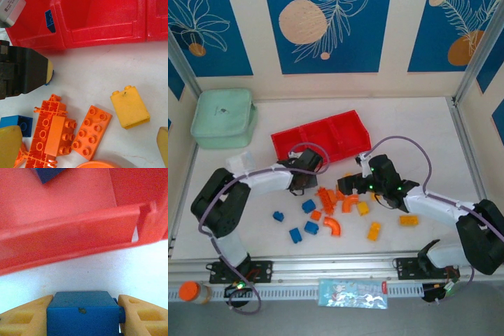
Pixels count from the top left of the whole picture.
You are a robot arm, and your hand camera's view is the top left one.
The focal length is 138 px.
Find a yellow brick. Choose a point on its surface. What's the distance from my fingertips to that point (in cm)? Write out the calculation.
Where the fingertips would meet: pixel (89, 133), depth ≈ 9.4 cm
Yellow brick: pixel (130, 106), depth ≈ 15.0 cm
Forward = object depth - fingertip depth = 15.0 - 9.4 = 5.6 cm
Right of the fingertips ≈ 4.6 cm
Down from the fingertips ≈ -0.9 cm
Straight-line distance = sqrt(forward^2 + right^2 + down^2) = sqrt(5.6^2 + 4.6^2 + (-0.9)^2) = 7.3 cm
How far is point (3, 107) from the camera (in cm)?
27.4
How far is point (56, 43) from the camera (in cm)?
23.3
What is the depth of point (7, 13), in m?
0.160
